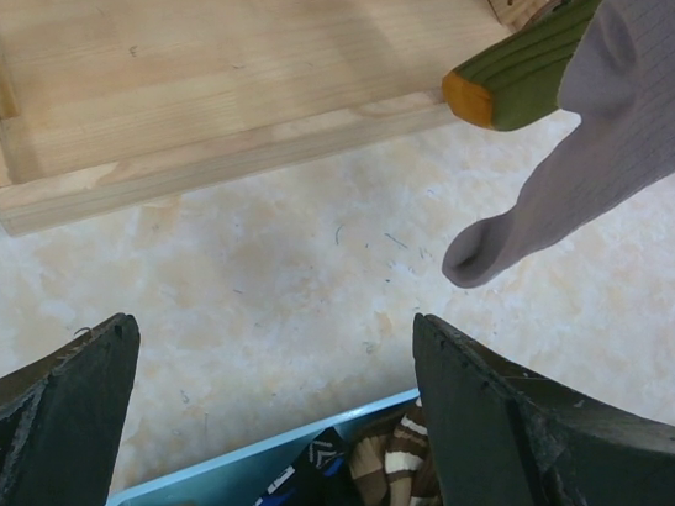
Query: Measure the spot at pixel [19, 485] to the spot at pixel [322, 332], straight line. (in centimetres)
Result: 36.4
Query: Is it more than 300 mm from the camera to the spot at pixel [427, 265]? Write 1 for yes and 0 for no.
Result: 1
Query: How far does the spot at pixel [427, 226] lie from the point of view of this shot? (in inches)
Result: 19.9
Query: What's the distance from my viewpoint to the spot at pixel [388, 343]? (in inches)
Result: 17.9
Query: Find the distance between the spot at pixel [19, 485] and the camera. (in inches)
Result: 3.0
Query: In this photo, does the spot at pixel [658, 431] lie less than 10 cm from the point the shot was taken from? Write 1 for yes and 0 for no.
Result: 1
